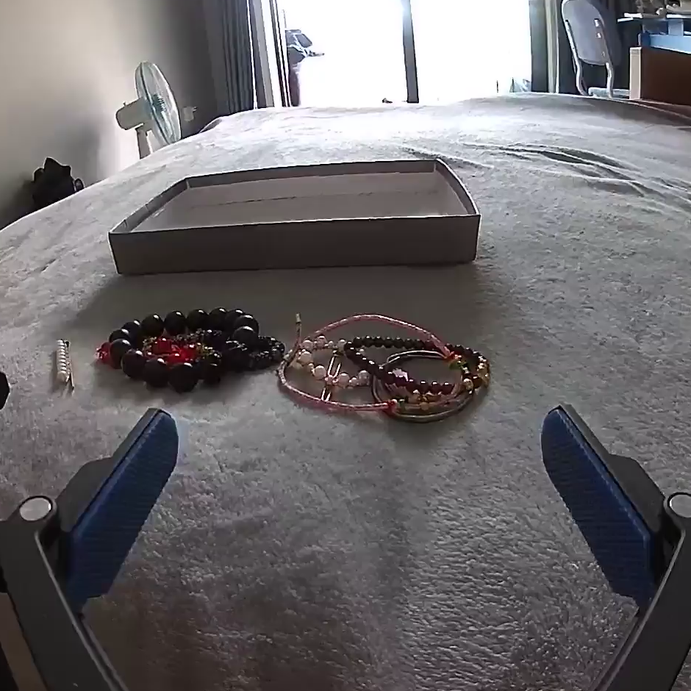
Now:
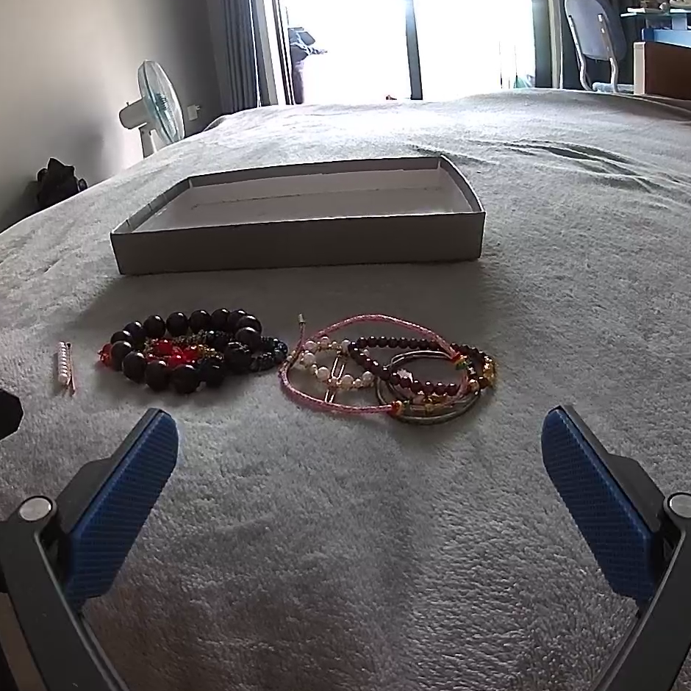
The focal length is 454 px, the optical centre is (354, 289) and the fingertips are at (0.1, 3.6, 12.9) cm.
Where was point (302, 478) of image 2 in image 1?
[299, 474]
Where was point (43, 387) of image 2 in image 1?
[42, 384]
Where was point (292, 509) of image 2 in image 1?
[288, 503]
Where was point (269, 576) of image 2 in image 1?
[267, 569]
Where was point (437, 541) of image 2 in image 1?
[432, 536]
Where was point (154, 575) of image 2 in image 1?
[153, 569]
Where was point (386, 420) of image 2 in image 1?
[381, 418]
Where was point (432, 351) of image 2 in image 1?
[427, 351]
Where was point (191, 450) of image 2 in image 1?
[189, 447]
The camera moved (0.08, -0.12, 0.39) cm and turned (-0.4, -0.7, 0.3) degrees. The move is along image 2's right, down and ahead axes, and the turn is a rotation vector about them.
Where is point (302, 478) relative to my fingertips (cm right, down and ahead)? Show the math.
In image 1: (299, 474)
Lens distortion: small
With the camera's turn undone = (299, 474) rotated by (0.4, 0.7, -0.3) degrees = (306, 470)
Disparity in y = 470 − 478 = -8 px, too small to triangulate
Depth ≈ 15.2 cm
Right of the camera ≈ -1.9 cm
Down from the camera ≈ 6.8 cm
Offset = (right, down, depth) − fingertips = (-1.9, 6.8, 15.2) − (0.1, 3.6, 12.9) = (-2.0, 3.2, 2.3) cm
Between the fingers? no
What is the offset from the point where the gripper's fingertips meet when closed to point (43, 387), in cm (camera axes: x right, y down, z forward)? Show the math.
In image 1: (42, 384)
Lens distortion: too large to triangulate
Depth ≈ 20.1 cm
Right of the camera ≈ -17.0 cm
Down from the camera ≈ 5.4 cm
Offset = (right, down, depth) − fingertips = (-17.0, 5.4, 20.1) − (0.1, 3.6, 12.9) = (-17.1, 1.8, 7.2) cm
Between the fingers? no
